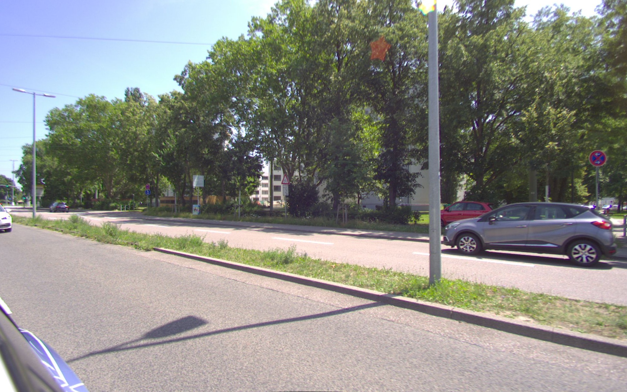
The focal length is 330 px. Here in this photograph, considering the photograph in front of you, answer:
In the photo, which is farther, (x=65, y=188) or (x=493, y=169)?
(x=65, y=188)

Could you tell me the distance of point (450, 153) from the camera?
64.6 ft

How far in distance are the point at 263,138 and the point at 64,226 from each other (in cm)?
1508

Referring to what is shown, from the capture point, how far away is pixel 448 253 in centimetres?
923

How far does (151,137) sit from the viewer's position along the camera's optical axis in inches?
1596

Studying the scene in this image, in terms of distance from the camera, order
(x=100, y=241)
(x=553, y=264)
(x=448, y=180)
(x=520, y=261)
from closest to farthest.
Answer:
(x=553, y=264), (x=520, y=261), (x=100, y=241), (x=448, y=180)

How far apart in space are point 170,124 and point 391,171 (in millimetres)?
26762

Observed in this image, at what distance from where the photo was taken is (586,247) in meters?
7.74

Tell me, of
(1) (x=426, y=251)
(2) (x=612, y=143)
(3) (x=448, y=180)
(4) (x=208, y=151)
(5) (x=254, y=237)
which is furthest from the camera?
(3) (x=448, y=180)

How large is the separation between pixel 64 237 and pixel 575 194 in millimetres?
36387

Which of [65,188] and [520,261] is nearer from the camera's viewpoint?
[520,261]

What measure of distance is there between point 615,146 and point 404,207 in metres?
14.4

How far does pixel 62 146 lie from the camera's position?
170 feet

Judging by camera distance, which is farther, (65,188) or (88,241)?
(65,188)

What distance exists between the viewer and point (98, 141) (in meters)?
58.5

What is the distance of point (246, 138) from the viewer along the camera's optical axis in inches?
1190

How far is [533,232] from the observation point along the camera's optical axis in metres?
8.46

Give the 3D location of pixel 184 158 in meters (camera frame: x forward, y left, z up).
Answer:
(37.94, 14.47, 4.09)

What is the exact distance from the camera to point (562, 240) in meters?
8.08

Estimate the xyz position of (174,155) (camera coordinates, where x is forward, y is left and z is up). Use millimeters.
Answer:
(32352, 13355, 3747)

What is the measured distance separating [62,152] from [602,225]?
63211mm

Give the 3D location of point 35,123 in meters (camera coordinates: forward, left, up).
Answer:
(22.53, 18.90, 4.79)

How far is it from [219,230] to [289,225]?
4.57 metres
